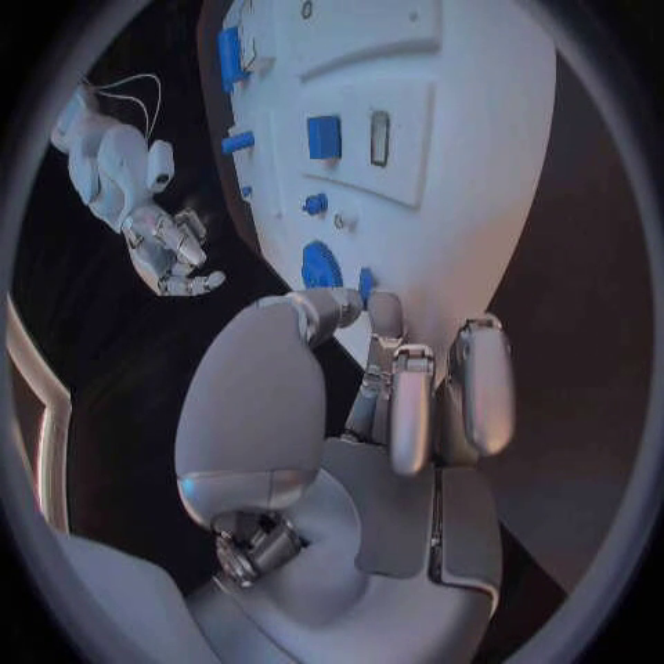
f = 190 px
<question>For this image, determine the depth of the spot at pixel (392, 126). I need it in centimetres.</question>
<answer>From the lens, the spot at pixel (392, 126) is about 8.1 centimetres away.</answer>
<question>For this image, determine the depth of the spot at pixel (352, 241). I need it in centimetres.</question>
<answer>From the lens, the spot at pixel (352, 241) is about 17.1 centimetres away.</answer>
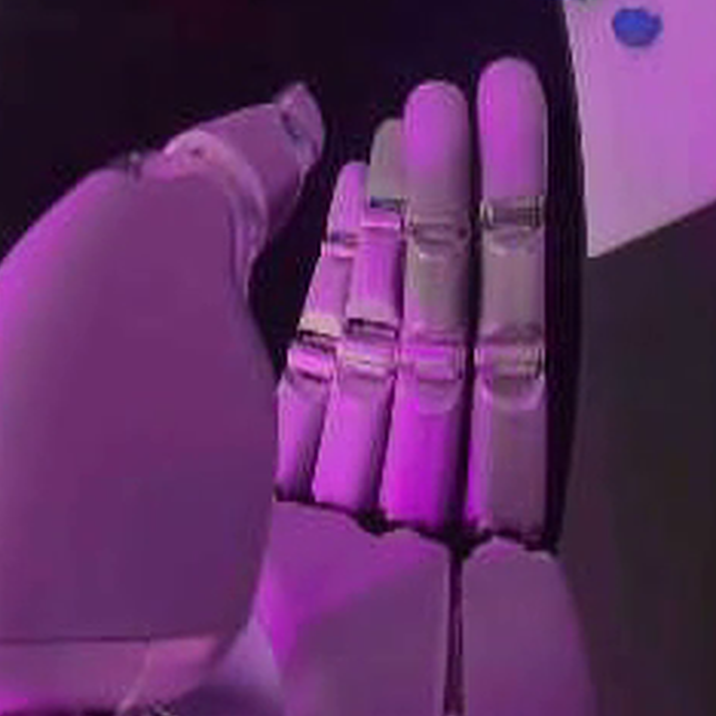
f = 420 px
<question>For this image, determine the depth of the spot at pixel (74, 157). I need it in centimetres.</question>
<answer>From the lens, the spot at pixel (74, 157) is about 64.6 centimetres away.</answer>
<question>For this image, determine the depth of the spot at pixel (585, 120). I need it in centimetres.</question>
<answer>From the lens, the spot at pixel (585, 120) is about 29.5 centimetres away.</answer>
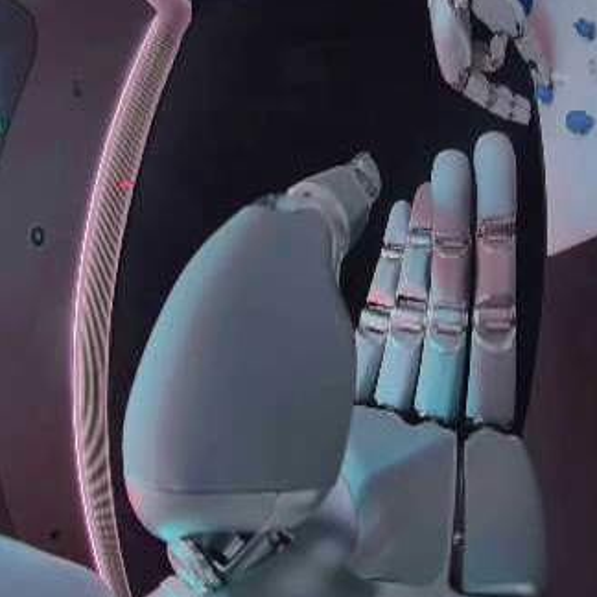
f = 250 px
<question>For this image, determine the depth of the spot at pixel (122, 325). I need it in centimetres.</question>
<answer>From the lens, the spot at pixel (122, 325) is about 112.7 centimetres away.</answer>
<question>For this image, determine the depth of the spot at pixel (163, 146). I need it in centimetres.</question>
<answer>From the lens, the spot at pixel (163, 146) is about 112.1 centimetres away.</answer>
